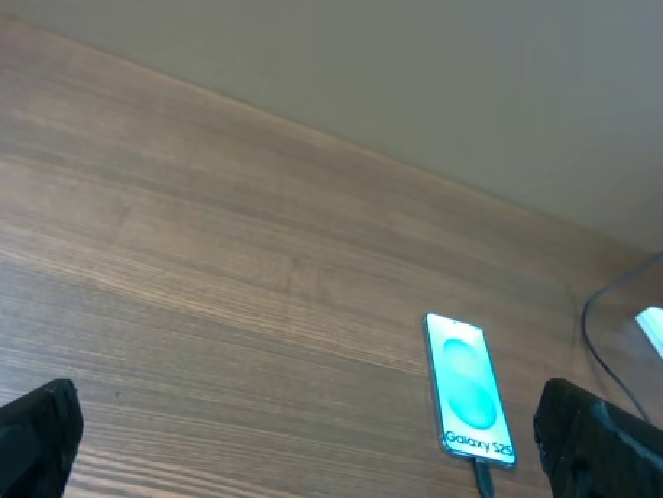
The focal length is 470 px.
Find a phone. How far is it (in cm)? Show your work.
Pixel: (466, 397)
Endpoints: (445, 318), (480, 460)
Size in pixels = sqrt((480 - 445)**2 + (460 - 318)**2) = 146 px
True size ~ 14.0 cm
Depth = focal length * true size / size in pixels = 470 * 14.0 / 146 = 45.1 cm
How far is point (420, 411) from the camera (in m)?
0.397
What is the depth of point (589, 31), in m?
0.587
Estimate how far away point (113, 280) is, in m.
0.376
